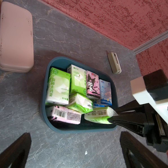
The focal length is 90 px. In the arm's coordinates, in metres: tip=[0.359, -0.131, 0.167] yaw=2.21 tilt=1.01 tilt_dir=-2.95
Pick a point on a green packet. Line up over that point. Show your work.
Green packet: at (98, 116)
Spot straight below the gripper: (36, 131)
Error right in the picture ≈ 0.116 m
Error up in the picture ≈ 0.028 m
Picture right, in the arm's axes = (cos(yaw), sin(yaw)) = (cos(2.21), sin(2.21)) = (-0.597, 0.803)
Picture up, in the arm's axes = (-sin(yaw), cos(yaw)) = (-0.803, -0.597)
Move = error right * picture right + error up * picture up = 0.116 * (-0.597, 0.803) + 0.028 * (-0.803, -0.597) = (-0.092, 0.076) m
Target = tip + move = (0.359, -0.131) + (-0.092, 0.076) = (0.267, -0.055) m
Length of the move = sqrt((-0.092)^2 + 0.076^2) = 0.119 m
Lined up already (within 0.02 m)? 0.119 >= 0.02, so no
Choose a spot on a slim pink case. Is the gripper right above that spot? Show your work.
Slim pink case: at (15, 36)
Spot straight below the gripper: (36, 131)
Error right in the picture ≈ -0.083 m
Error up in the picture ≈ 0.189 m
Picture right, in the arm's axes = (cos(yaw), sin(yaw)) = (cos(2.21), sin(2.21)) = (-0.597, 0.803)
Picture up, in the arm's axes = (-sin(yaw), cos(yaw)) = (-0.803, -0.597)
Move = error right * picture right + error up * picture up = -0.083 * (-0.597, 0.803) + 0.189 * (-0.803, -0.597) = (-0.102, -0.179) m
Target = tip + move = (0.359, -0.131) + (-0.102, -0.179) = (0.257, -0.310) m
Length of the move = sqrt((-0.102)^2 + (-0.179)^2) = 0.206 m
Lined up (within 0.02 m)? 0.206 >= 0.02, so no
